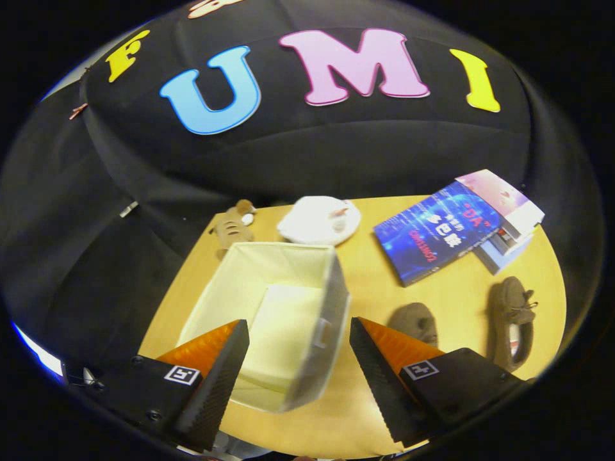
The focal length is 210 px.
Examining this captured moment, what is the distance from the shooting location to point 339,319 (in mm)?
325

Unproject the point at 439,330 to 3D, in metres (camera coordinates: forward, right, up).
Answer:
(0.281, 0.241, -0.201)

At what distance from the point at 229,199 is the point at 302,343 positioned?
0.689m

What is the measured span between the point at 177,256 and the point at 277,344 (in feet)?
3.011

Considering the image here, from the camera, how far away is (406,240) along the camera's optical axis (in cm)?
40.9

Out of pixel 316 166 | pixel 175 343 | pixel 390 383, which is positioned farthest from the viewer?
pixel 316 166

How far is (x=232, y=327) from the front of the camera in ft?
0.396

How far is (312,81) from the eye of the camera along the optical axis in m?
0.427

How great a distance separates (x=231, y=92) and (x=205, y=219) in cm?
64.3

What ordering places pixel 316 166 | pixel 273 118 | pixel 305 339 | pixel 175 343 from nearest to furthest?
pixel 305 339, pixel 175 343, pixel 273 118, pixel 316 166

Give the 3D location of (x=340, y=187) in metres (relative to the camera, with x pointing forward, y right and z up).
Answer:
(0.684, 0.111, 0.164)

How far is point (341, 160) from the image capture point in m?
0.609

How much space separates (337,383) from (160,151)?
3.201 feet

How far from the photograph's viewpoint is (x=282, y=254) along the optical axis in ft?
1.124

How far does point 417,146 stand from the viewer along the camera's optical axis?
533mm

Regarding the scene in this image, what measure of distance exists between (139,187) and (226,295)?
2.714ft

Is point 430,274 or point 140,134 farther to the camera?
point 140,134

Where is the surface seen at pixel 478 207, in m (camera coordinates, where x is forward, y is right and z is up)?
(0.348, 0.380, 0.065)

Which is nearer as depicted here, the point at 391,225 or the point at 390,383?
the point at 390,383

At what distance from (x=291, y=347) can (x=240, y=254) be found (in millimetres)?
223

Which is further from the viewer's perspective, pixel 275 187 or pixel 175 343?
pixel 275 187

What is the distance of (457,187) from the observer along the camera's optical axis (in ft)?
1.364

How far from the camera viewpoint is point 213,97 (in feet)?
1.527
